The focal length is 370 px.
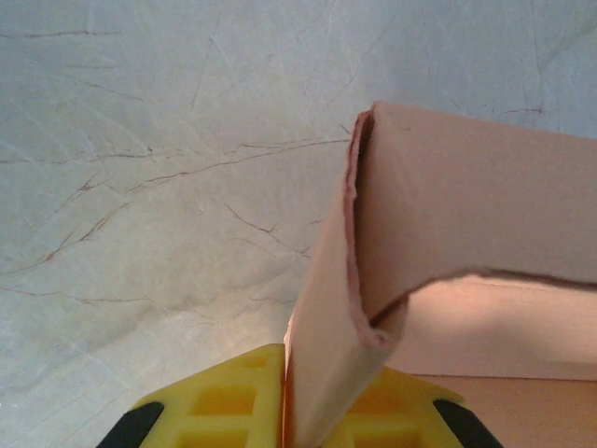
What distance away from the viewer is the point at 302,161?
108mm

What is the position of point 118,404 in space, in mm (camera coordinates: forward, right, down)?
(104, -50, 51)

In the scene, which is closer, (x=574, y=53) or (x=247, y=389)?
(x=247, y=389)

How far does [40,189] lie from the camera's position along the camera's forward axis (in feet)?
0.262

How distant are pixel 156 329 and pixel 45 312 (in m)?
0.027

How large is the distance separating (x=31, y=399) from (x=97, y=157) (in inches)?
2.53

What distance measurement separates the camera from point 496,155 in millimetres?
60

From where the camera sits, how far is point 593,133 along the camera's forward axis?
0.585 ft

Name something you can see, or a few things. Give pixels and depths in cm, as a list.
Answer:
- paper box [466,197]: 5.3 cm

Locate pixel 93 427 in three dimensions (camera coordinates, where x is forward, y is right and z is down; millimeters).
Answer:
(102, -56, 57)

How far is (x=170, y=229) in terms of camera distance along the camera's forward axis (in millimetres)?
96

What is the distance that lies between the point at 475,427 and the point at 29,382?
0.100 metres

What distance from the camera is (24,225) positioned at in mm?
80

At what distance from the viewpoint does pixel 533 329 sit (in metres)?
0.127

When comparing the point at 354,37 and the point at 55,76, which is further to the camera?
the point at 354,37

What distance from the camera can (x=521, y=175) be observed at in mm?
58

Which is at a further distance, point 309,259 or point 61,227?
point 309,259
